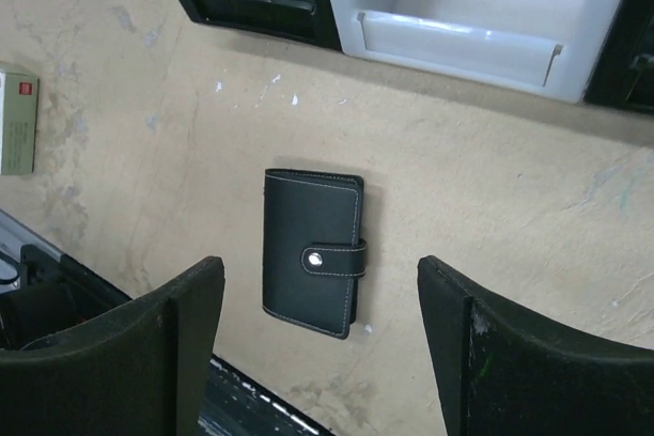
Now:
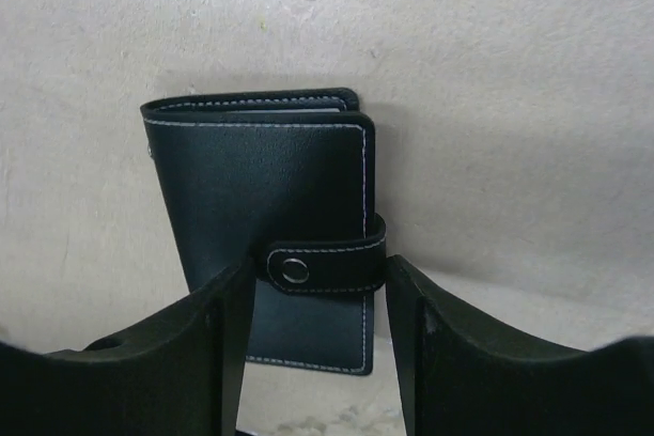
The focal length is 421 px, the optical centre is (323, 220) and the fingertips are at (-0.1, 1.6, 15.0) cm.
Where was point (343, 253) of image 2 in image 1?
[340, 252]
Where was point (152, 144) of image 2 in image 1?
[265, 187]
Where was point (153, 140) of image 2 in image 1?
[266, 185]
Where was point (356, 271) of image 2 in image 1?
[346, 264]
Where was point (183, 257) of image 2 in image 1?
[265, 246]
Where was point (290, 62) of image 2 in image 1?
[333, 160]
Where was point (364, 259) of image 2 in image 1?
[351, 257]
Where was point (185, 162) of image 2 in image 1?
[275, 197]
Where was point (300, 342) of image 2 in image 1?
[311, 307]
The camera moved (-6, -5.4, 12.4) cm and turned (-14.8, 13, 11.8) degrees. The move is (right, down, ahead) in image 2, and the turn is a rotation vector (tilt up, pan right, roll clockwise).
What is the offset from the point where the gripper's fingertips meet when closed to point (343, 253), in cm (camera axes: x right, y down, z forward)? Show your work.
In image 1: (340, 252)
Lens distortion: small
With the camera's turn undone = (340, 252) rotated by (14.8, -13, -11.8) degrees = (238, 148)
Shift in x = 238 - 343 = -105 px
Pixels from centre = 238 - 323 = -85 px
Depth = (focal length · move right - pixels from centre · move ahead) / shift = (421 · (-6) - (-85) · 12.4) / (-105) = (-2526 - (-1054)) / (-105) = -1472 / (-105) = 14.0 cm
Right of the camera = (x - centre x) · depth / focal length = (343 - 323) · 14.0 / 421 = 0.7 cm
Down from the camera = (y - centre y) · depth / focal length = (253 - 220) · 14.0 / 421 = 1.1 cm
From the fingertips = (right, down, depth) - fingertips = (0.7, 1.1, 14.0) - (-0.1, 1.6, 15.0) = (0.8, -0.5, -1.0) cm
Would the fingertips close on that exact spot? yes
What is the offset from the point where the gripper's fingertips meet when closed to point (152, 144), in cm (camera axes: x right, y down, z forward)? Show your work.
In image 1: (265, 187)
Lens distortion: small
With the camera's turn undone = (265, 187) rotated by (14.8, -13, -11.8) degrees = (138, 92)
Shift in y = 92 - 144 = -52 px
Pixels from centre = 92 - 220 = -128 px
Depth = (focal length · move down - pixels from centre · move ahead) / shift = (421 · (-5.4) - (-128) · 12.4) / (-52) = (-2273.4 - (-1587.2)) / (-52) = -686.2 / (-52) = 13.2 cm
Right of the camera = (x - centre x) · depth / focal length = (152 - 323) · 13.2 / 421 = -5.4 cm
Down from the camera = (y - centre y) · depth / focal length = (144 - 220) · 13.2 / 421 = -2.4 cm
From the fingertips = (right, down, depth) - fingertips = (-5.4, -2.4, 13.2) - (-0.1, 1.6, 15.0) = (-5.3, -4.0, -1.8) cm
Would the fingertips close on that exact spot? no
